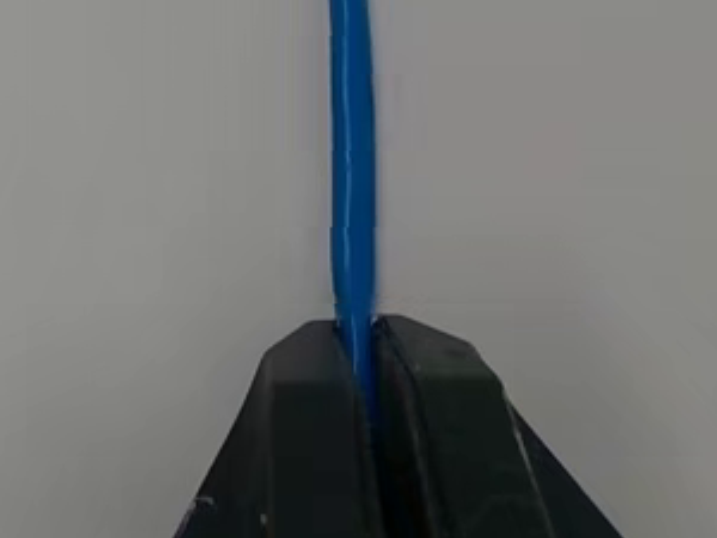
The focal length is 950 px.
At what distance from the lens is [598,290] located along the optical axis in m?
0.105

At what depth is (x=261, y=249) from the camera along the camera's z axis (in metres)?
0.101

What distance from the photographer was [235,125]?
0.103 meters

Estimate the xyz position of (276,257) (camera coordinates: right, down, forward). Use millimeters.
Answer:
(-9, -1, 102)

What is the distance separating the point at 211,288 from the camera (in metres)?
0.100

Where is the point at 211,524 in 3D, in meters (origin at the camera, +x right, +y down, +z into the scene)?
(-0.010, 0.018, 0.065)

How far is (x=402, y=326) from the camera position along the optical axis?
88mm

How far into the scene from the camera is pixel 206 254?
101 mm

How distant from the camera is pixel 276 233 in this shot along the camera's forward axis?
102 millimetres

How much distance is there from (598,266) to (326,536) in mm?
53

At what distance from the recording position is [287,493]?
6.6 centimetres

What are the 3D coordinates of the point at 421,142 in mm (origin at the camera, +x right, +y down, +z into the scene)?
(7, -14, 104)

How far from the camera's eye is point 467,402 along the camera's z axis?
0.074m
